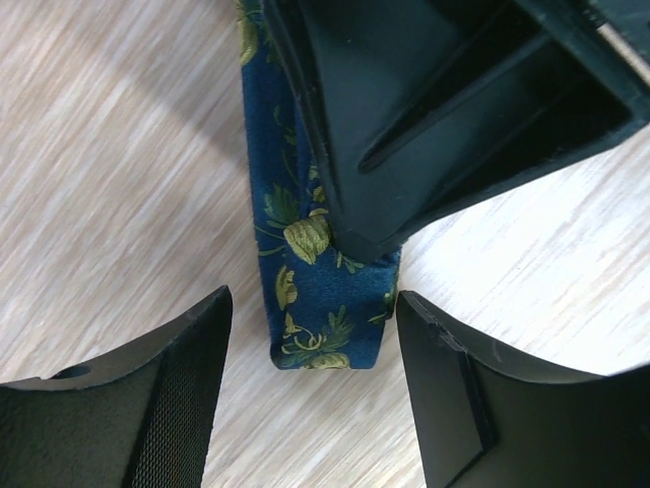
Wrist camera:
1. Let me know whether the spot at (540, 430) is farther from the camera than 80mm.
no
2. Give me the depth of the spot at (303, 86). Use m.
0.075m
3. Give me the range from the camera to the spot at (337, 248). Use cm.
12.0cm
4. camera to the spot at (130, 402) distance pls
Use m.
0.068m
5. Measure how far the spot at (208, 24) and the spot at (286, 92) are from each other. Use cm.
3.7cm
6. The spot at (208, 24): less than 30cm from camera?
yes
